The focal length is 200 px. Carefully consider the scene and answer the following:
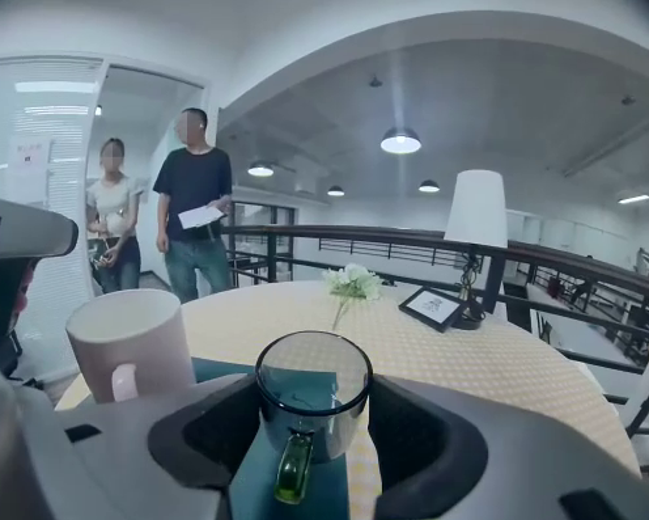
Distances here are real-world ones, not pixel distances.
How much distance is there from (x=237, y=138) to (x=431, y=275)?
19.627 feet

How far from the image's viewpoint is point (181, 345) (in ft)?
0.354

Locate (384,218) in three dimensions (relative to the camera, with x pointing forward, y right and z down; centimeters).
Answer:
(575.5, 176.8, -126.2)

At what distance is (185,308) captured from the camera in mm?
443

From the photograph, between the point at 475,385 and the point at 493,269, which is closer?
the point at 475,385

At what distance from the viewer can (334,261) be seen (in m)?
6.769

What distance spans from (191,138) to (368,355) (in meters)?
1.546

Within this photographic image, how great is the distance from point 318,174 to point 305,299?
5018 mm

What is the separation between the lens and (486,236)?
372 mm

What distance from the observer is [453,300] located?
453 millimetres

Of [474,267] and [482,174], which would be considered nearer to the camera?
[482,174]

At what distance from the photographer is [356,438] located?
0.159 m

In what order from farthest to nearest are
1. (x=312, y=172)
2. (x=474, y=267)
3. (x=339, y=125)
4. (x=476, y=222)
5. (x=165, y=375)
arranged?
(x=312, y=172) > (x=339, y=125) > (x=474, y=267) > (x=476, y=222) > (x=165, y=375)

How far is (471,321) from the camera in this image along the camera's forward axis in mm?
412

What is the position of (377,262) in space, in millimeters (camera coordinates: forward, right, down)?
(5991, 1636, 67)

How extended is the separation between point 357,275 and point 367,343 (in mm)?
262

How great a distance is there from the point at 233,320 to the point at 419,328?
43.4 centimetres

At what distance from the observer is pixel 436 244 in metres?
0.794

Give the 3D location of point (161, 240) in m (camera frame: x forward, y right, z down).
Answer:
(1.087, -1.079, -0.155)

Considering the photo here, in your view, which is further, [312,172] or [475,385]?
[312,172]

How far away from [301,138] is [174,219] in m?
3.833

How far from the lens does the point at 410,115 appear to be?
115.84 inches

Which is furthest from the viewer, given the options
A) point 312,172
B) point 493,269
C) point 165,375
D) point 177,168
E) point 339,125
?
point 312,172
